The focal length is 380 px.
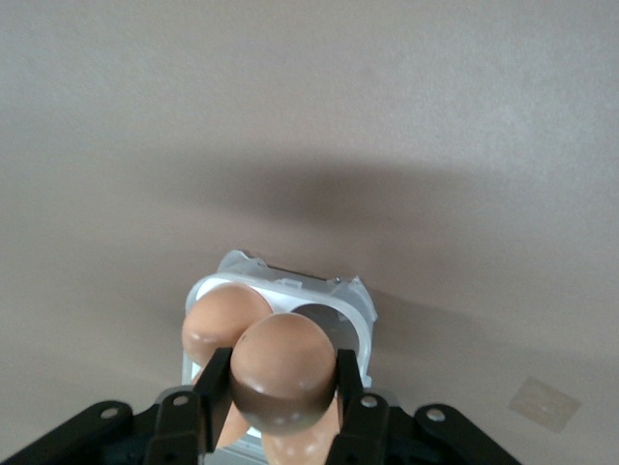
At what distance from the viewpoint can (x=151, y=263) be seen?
0.248 metres

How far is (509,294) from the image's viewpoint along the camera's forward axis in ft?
0.645

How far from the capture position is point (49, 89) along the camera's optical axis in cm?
24.0

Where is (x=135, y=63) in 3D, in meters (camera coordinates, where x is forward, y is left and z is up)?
(0.221, 0.105, 0.102)

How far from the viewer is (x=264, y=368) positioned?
131 millimetres

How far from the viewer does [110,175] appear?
0.793 feet

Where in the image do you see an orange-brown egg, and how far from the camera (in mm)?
(282,367), 130 mm

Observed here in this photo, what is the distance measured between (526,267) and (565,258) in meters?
0.018

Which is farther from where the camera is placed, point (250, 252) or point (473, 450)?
point (250, 252)

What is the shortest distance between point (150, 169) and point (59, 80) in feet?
0.273

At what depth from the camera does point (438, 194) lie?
195 millimetres

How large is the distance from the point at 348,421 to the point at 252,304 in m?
0.091

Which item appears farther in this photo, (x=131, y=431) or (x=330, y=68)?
(x=330, y=68)

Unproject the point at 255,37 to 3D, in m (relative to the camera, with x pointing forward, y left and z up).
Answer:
(0.201, 0.030, 0.106)

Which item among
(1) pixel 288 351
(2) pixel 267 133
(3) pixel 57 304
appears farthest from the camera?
(3) pixel 57 304

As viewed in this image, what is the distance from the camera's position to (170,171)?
23.0cm

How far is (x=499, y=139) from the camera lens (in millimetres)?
182

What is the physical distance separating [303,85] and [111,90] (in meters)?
0.123

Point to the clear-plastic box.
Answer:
(356, 303)
